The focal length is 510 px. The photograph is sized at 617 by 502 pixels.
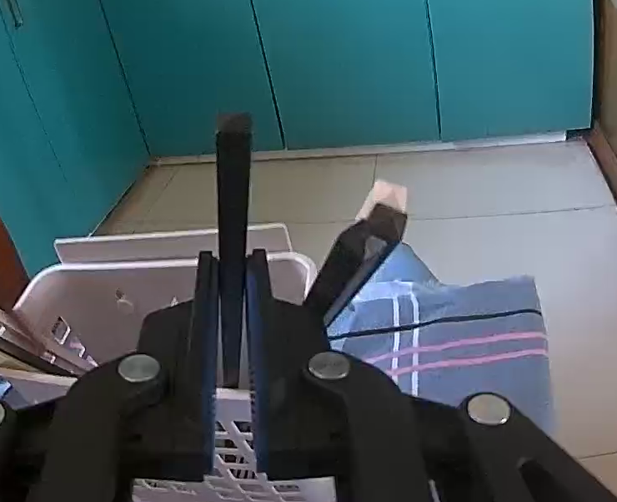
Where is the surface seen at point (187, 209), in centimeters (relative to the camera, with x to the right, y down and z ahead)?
(-28.3, -9.5, 117.7)

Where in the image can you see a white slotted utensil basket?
(156, 298)

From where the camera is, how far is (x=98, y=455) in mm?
65

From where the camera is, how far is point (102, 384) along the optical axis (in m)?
0.08

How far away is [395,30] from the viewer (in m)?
1.00

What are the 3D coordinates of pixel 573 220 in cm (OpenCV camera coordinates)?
(51.5, -3.3, 90.5)

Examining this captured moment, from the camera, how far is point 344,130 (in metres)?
1.19

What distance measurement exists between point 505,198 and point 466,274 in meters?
0.21

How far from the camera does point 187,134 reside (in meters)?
1.27

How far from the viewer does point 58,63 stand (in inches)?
36.99

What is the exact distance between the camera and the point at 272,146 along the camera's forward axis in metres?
1.25

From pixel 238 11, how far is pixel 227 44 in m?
0.09

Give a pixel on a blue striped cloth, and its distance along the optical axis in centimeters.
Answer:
(459, 330), 30.2 centimeters

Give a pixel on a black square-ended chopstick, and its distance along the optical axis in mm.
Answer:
(234, 230), 107 mm

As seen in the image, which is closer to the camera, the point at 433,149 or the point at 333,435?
the point at 333,435

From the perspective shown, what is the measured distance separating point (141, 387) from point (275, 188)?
1.12 meters

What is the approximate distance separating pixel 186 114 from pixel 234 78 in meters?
0.17

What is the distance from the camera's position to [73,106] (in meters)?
1.00

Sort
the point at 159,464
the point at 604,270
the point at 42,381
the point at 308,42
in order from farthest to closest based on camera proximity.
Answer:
the point at 308,42 > the point at 604,270 > the point at 42,381 > the point at 159,464

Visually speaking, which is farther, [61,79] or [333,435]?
[61,79]
